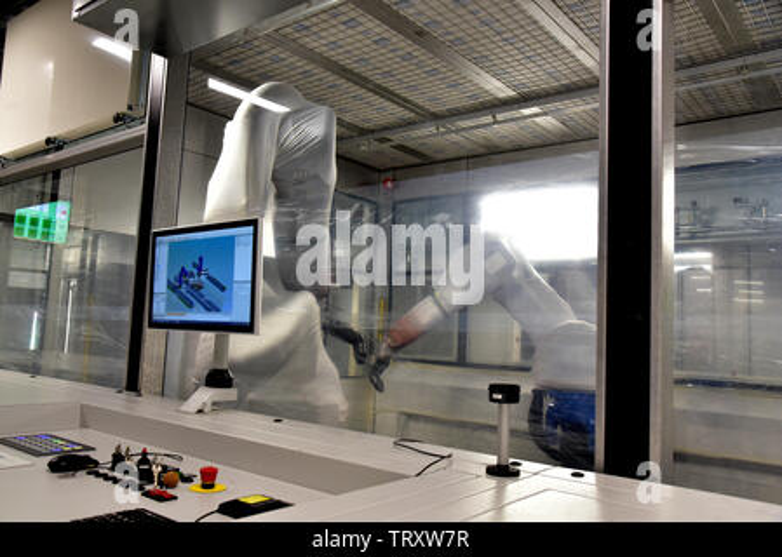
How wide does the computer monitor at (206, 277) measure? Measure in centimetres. 48.0 centimetres
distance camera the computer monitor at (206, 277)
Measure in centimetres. 328.5 centimetres
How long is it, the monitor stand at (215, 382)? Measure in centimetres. 30.6 centimetres
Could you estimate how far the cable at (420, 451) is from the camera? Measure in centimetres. 271.3 centimetres
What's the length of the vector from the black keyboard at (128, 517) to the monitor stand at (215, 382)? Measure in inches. 41.5 inches
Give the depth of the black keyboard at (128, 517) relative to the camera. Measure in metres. 2.323 metres
